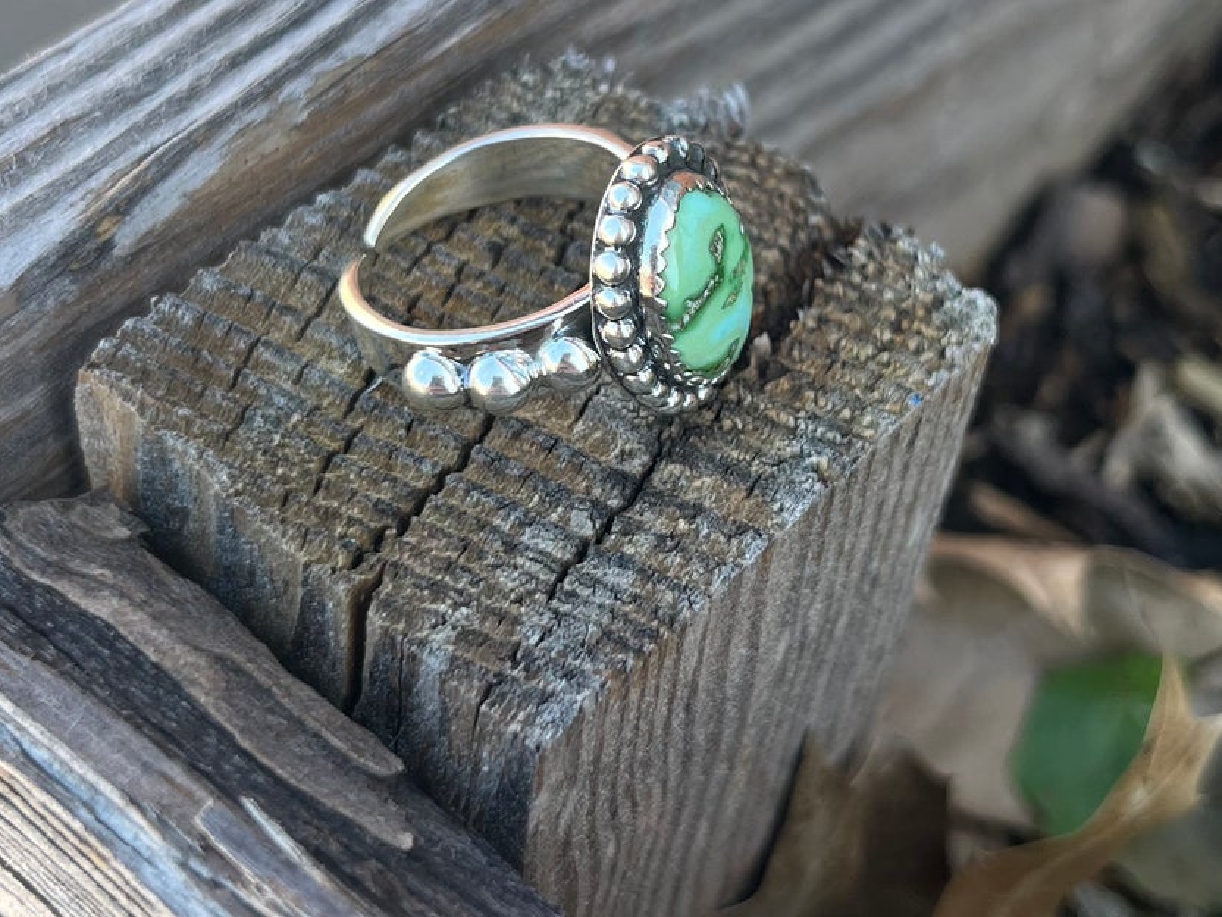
The camera sees the green turquoise stone at pixel (708, 282) at a depth of 194 mm.
The z-distance from the camera to the point at (1221, 169) is 314 mm.
Out of the dried brown leaf at pixel (1056, 631) and the sterling silver jewelry at pixel (624, 294), the one further from the camera is the dried brown leaf.
The point at (411, 322) appears at a camera distance of 202 mm.
Measured from the camera, the point at (56, 595) is 193 mm away.
The photo places the point at (451, 587) at a depth of 188 mm.
The estimated distance from the sterling silver jewelry at pixel (624, 294) to the dried brown leaf at pixel (1056, 631) is 95 mm.
